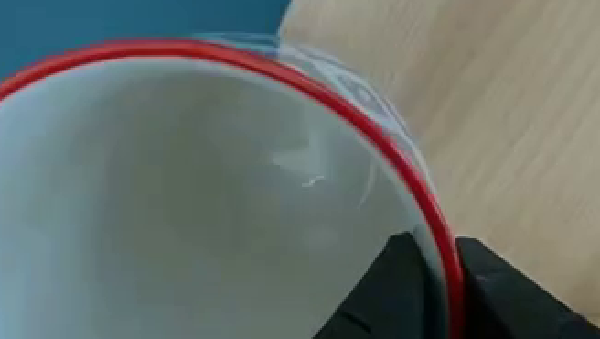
Find the distance between the point at <443, 299> and the camera. Answer in metres. Answer in a sentence. The depth is 0.089m.
0.08m — is the point at <108, 316> closer than that to the camera? (Y/N) N
distance from camera to the point at <560, 98> (metres)? Answer in a sentence. I'd estimate 0.174m.
